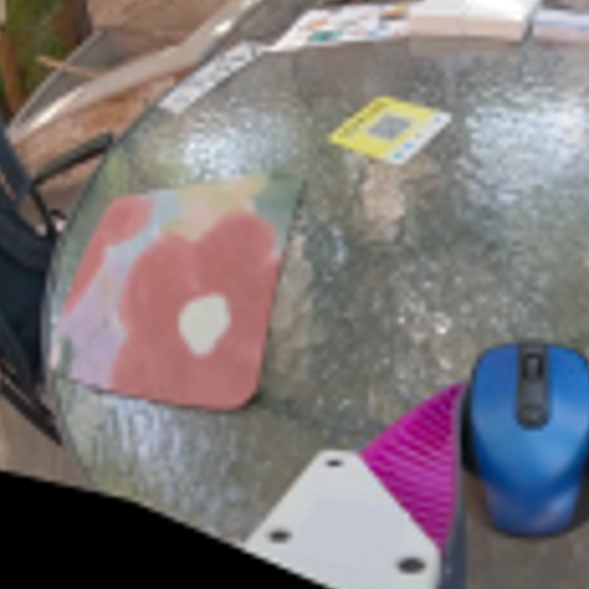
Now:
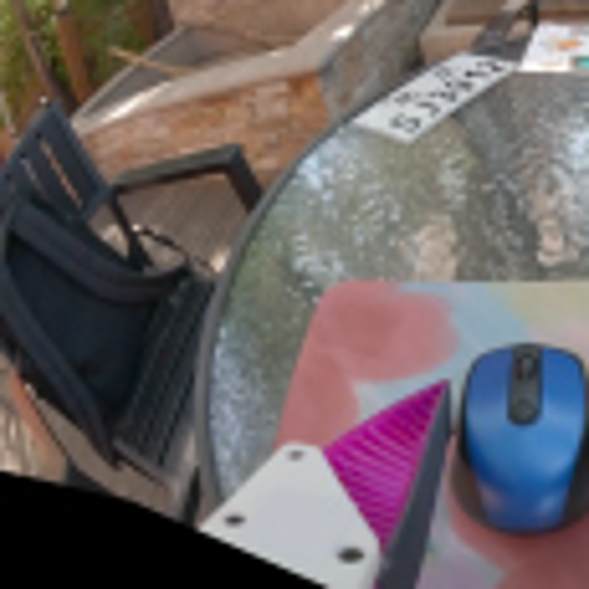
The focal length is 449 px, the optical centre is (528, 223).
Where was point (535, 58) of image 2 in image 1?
[287, 39]
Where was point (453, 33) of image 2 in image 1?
hidden
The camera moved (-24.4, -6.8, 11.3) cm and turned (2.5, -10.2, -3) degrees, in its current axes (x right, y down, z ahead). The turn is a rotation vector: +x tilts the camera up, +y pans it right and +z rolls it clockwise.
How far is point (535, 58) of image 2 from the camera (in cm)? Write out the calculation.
In image 1: (287, 39)
Lens distortion: too large to triangulate
Estimated depth ≈ 49.6 cm
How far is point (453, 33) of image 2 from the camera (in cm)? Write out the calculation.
In image 1: hidden, so can't triangulate
Estimated depth ≈ 201.4 cm
